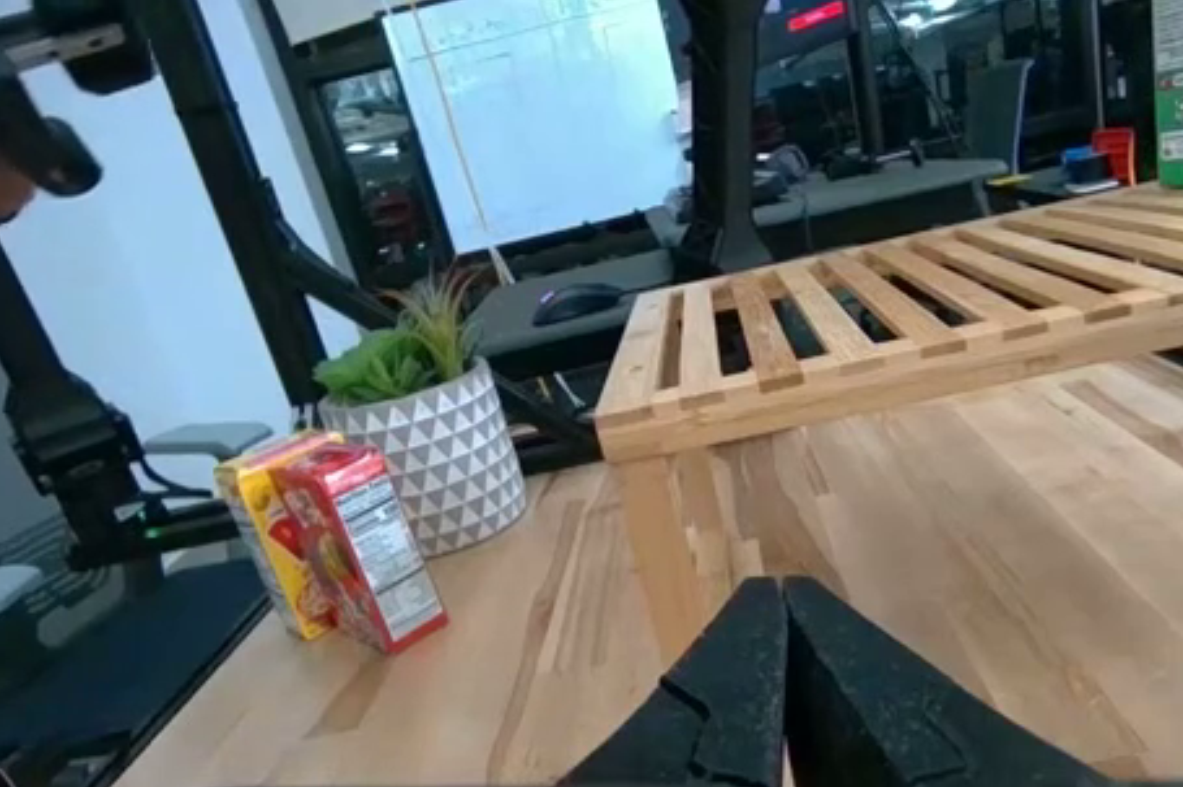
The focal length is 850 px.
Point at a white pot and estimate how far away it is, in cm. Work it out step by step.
Pixel: (440, 437)
Endpoints: (406, 398), (452, 549)
Size in the image = √((452 - 406)² + (549 - 398)²) = 158 px
Real size ≈ 12.0 cm
Depth = focal length · real size / size in the image = 850 · 12.0 / 158 = 64.6 cm
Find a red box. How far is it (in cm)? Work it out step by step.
Pixel: (336, 481)
Endpoints: (320, 447), (400, 647)
Size in the image = √((400 - 320)² + (647 - 447)²) = 215 px
Real size ≈ 13.0 cm
Depth = focal length · real size / size in the image = 850 · 13.0 / 215 = 51.4 cm
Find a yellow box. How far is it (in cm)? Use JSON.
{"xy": [243, 481], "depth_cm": 51.7}
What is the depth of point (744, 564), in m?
0.53
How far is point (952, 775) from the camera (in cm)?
5.9
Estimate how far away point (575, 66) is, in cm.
279.1
